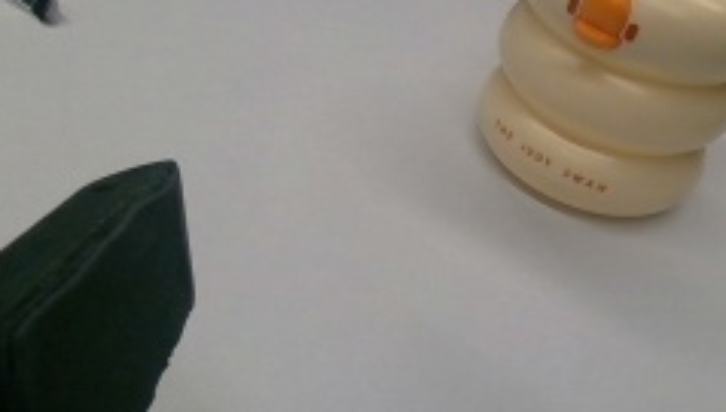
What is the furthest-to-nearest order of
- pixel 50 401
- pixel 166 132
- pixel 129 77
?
pixel 129 77
pixel 166 132
pixel 50 401

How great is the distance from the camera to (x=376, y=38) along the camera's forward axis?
36.0 centimetres

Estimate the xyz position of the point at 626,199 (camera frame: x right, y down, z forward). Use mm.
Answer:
(104, -2, 253)

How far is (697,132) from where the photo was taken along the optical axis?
236 mm

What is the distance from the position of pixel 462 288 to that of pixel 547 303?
3.1cm

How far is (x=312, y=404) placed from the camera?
0.188 meters

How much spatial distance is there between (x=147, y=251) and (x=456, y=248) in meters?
0.174

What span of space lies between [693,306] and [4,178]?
247 millimetres

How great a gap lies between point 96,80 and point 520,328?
0.197m

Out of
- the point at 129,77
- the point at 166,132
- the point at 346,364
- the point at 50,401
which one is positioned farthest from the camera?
the point at 129,77

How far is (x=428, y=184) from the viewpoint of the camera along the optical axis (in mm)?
270

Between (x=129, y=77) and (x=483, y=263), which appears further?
(x=129, y=77)

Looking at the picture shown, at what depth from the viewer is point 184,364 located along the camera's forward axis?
190 mm

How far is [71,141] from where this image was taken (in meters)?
0.252

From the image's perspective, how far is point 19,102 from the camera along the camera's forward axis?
0.264 m

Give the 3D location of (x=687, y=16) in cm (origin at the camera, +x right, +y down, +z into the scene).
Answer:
(10.9, -6.3, 20.8)

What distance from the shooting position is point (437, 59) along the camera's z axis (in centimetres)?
35.5

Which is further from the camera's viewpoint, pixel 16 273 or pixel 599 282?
pixel 599 282

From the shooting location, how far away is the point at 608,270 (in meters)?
0.249

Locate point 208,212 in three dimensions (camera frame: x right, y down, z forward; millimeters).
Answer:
(-52, 2, 237)

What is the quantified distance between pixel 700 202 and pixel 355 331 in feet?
0.608

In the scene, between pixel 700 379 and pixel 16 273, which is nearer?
pixel 16 273

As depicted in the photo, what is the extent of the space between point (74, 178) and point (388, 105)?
0.452 ft
